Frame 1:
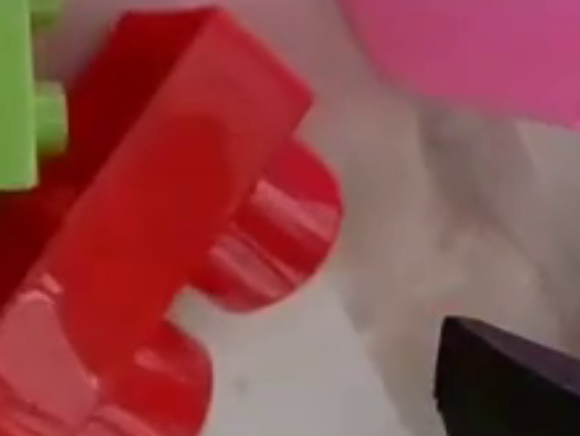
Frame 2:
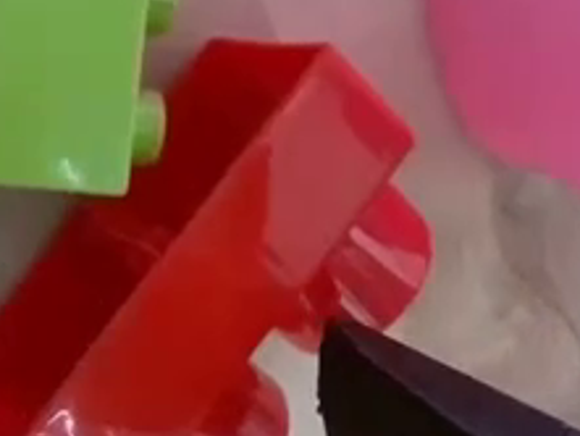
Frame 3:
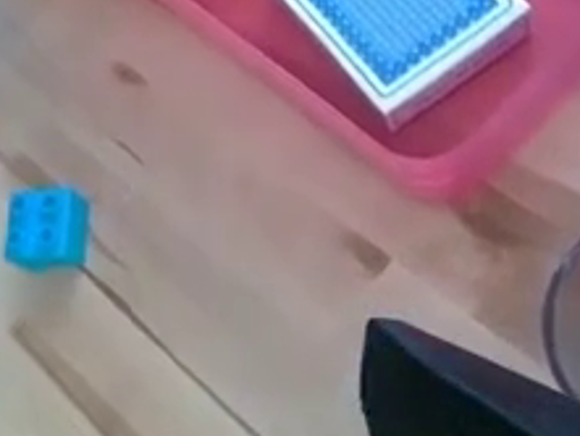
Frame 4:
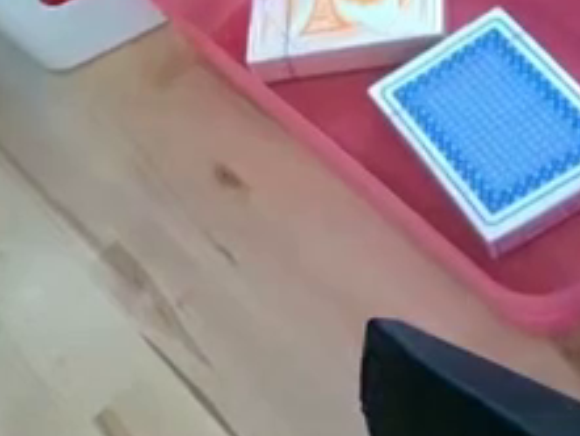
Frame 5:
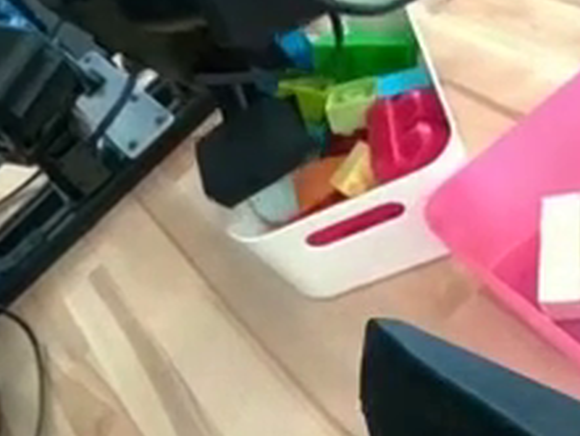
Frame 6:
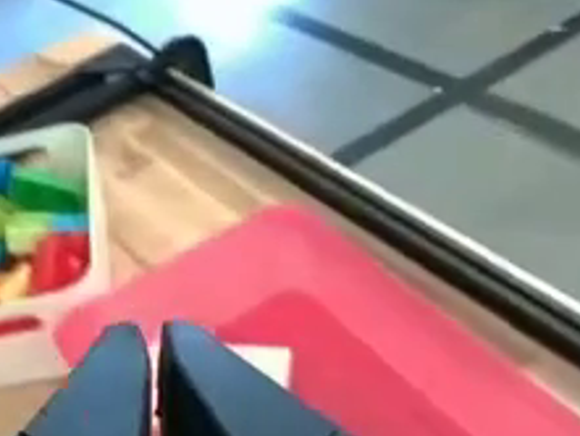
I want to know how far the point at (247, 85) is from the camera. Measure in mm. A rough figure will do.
About 2451 mm
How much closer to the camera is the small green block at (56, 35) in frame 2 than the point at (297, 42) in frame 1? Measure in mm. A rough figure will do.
55 mm
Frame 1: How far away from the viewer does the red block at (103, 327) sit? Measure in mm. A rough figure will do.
About 102 mm
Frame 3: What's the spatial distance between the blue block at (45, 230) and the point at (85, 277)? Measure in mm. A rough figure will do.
About 29 mm
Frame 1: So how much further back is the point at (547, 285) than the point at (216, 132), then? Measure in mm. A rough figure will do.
About 66 mm
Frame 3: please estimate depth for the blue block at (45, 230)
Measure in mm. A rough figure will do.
About 365 mm
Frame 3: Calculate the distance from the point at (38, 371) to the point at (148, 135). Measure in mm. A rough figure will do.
About 119 mm
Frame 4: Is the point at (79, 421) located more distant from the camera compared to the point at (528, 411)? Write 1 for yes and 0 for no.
1
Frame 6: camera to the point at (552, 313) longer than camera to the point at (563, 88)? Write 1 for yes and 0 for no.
0
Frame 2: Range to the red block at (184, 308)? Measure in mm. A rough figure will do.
About 98 mm
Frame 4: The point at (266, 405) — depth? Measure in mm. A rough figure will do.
About 374 mm
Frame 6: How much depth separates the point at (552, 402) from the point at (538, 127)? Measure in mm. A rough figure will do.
About 1678 mm
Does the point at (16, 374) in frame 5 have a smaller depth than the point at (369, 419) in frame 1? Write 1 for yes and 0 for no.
0
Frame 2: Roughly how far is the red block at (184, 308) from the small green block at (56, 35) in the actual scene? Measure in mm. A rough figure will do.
About 34 mm
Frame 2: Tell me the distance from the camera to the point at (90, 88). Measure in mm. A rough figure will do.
About 92 mm
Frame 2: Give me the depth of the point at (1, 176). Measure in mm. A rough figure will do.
About 89 mm
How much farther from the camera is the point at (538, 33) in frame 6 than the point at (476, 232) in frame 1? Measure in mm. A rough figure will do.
2295 mm
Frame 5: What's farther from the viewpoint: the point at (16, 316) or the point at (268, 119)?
The point at (16, 316)
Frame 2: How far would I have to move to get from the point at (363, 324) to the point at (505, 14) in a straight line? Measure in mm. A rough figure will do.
About 46 mm
